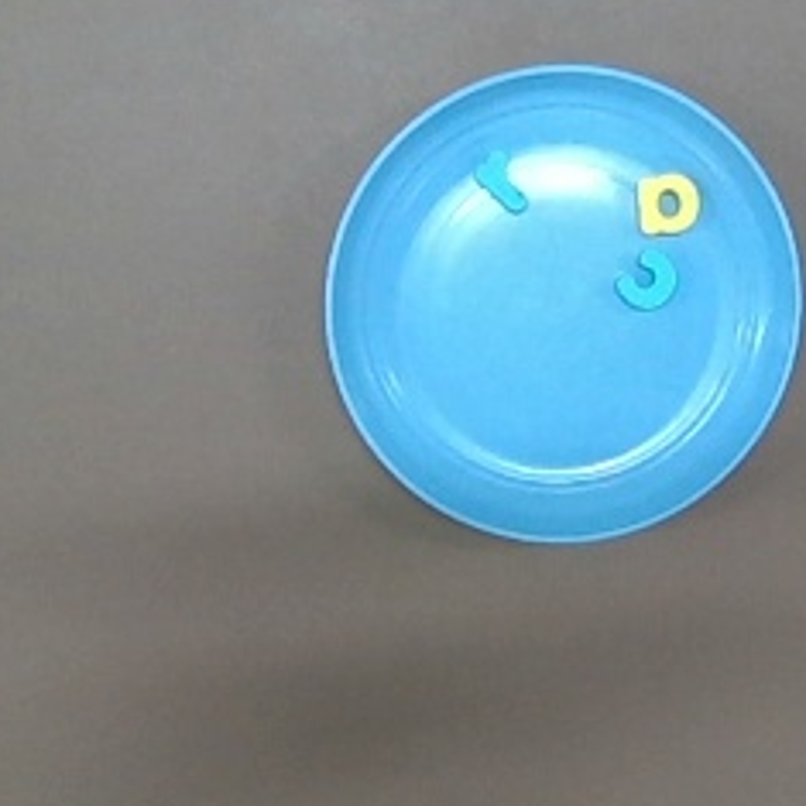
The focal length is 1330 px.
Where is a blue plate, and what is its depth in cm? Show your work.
Pixel: (567, 265)
Opposite edges: (564, 66), (564, 540)
Size in pixels = 540 - 66 = 474 px
True size ≈ 19.7 cm
Depth = focal length * true size / size in pixels = 1330 * 19.7 / 474 = 55.3 cm
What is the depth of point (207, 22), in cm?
54.9
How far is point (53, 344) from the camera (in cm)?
57.2
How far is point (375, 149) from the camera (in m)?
0.561
